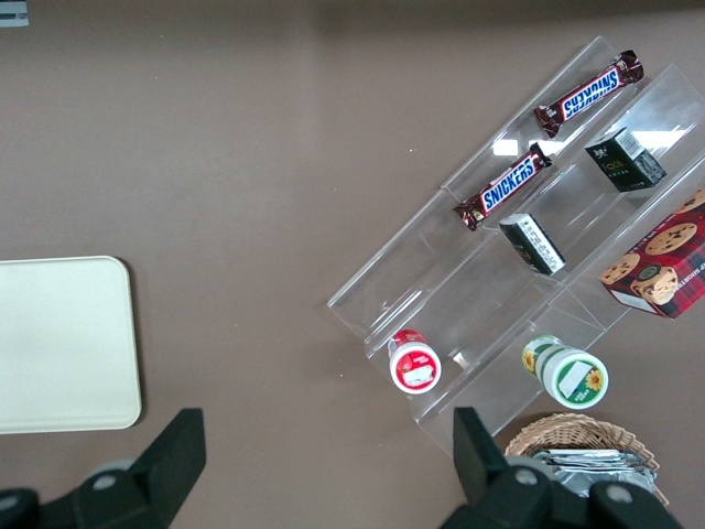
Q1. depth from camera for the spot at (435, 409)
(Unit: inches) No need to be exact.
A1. 22in

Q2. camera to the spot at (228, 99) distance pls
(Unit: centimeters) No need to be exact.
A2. 60cm

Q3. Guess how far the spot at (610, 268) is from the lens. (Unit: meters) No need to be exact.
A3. 0.49m

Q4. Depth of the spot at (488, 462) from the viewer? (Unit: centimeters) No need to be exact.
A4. 11cm

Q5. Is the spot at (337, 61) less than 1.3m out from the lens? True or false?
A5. True

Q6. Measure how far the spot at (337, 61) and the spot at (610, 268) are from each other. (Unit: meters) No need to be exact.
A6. 0.43m

